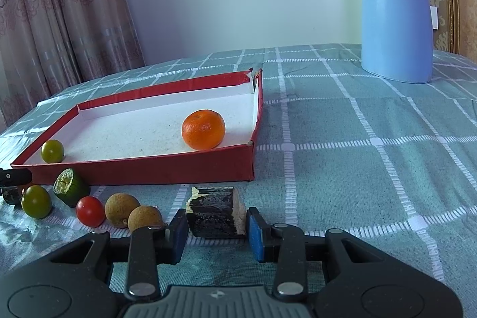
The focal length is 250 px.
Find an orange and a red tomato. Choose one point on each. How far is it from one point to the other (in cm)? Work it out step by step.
Orange: pixel (203, 129), depth ≈ 24.0 cm
Red tomato: pixel (90, 211), depth ≈ 18.4 cm
Gap across the image ≈ 11.5 cm
Depth gap = 24.0 - 18.4 = 5.6 cm
Total distance = √(gap across the image² + depth gap²) = √(11.5² + 5.6²) = 12.8 cm
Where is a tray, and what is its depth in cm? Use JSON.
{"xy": [152, 171], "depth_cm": 21.0}
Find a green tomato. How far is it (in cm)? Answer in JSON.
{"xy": [36, 202], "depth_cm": 20.0}
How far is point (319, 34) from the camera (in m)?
0.934
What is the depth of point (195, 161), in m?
0.197
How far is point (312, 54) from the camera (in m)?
0.510
